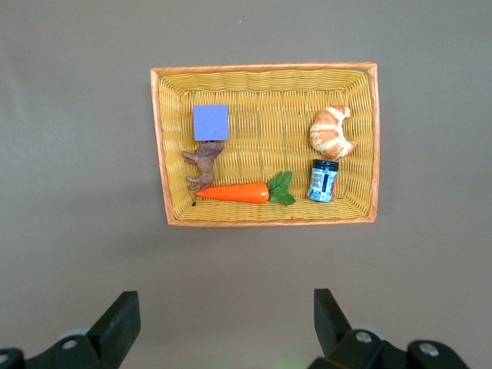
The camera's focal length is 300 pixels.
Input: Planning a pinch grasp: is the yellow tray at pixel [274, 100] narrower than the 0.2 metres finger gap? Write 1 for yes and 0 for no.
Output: 0
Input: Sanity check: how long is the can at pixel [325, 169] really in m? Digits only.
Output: 0.078
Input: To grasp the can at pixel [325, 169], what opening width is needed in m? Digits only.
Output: 0.042
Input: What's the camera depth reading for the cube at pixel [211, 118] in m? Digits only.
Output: 0.529
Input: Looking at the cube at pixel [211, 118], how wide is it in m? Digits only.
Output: 0.062
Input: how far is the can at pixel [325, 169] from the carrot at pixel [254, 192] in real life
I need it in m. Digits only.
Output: 0.143
